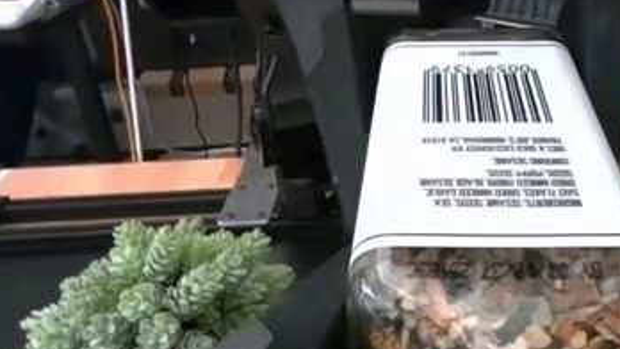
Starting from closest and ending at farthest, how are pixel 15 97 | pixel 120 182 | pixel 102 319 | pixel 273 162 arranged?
pixel 102 319 → pixel 273 162 → pixel 120 182 → pixel 15 97

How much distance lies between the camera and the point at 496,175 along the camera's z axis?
0.276ft

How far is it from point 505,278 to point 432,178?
0.02 m

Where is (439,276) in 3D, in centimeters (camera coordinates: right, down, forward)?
(1.7, 1.3, 7.2)

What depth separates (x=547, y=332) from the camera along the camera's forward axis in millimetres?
66

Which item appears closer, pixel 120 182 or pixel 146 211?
pixel 146 211

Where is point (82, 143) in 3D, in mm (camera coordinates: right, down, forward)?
(-929, -130, 2623)

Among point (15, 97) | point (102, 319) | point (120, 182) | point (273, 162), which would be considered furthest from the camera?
point (15, 97)

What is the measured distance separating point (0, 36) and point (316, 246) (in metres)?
1.97

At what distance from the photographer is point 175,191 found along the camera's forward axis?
2.302 feet

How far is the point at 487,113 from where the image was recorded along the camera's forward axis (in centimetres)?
9.7

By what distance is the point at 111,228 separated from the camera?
2.090ft

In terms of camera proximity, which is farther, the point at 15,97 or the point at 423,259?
the point at 15,97

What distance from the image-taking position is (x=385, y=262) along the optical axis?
0.246ft

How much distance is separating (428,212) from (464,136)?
0.02 metres

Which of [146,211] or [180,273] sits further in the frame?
[146,211]

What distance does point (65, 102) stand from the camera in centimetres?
255.2

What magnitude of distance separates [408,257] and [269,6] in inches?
3.40

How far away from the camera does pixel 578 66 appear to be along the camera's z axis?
4.71 inches

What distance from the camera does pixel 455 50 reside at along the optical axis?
11.7cm

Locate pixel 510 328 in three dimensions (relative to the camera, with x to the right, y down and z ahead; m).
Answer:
(0.024, 0.019, 0.067)

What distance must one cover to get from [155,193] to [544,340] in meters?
0.66

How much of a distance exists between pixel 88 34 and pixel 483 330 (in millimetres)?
2593
